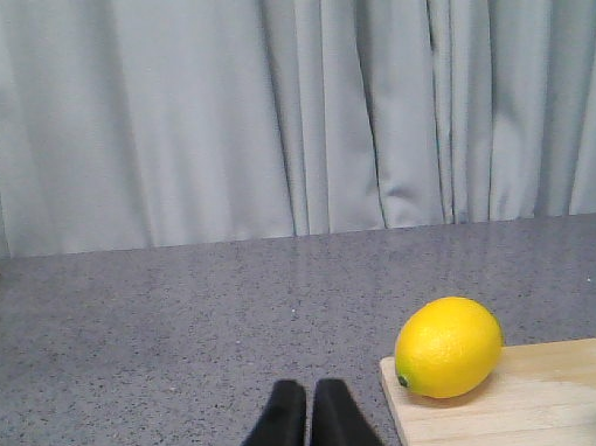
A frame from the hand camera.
How broad is the lemon at pixel [448, 345]?
Options: 0.08 m | 0.14 m
-> 0.08 m
What's the distance to the lemon at pixel [448, 345] from the camera position?
Options: 0.65 m | 0.40 m | 0.24 m
-> 0.40 m
